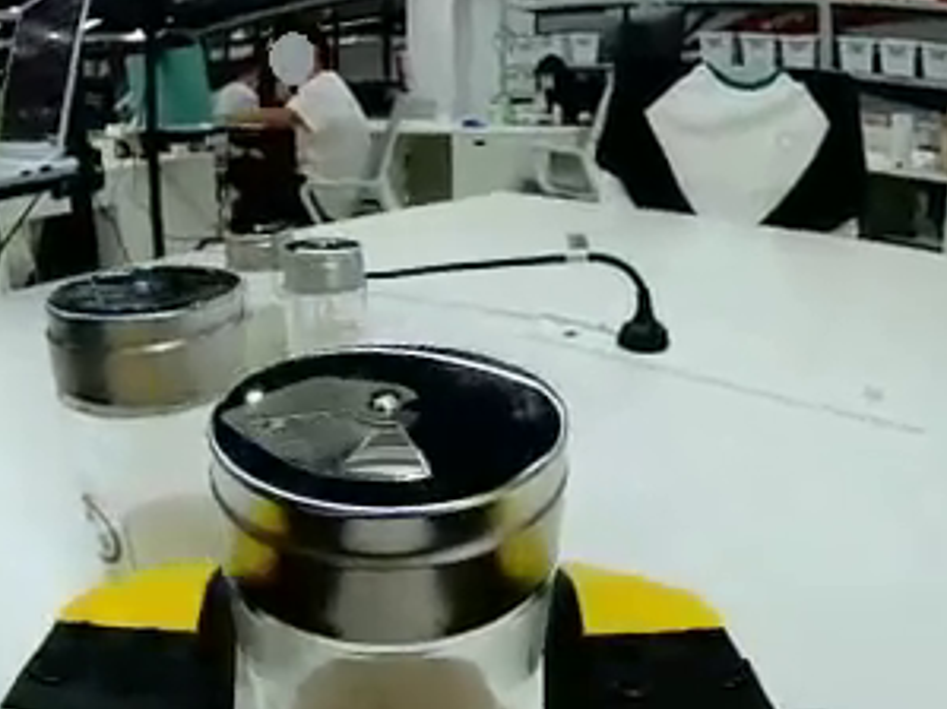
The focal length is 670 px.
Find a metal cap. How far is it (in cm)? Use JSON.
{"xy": [321, 264], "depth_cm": 35.1}
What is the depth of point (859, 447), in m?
0.280
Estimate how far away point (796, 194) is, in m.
0.912
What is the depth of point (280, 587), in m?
0.082
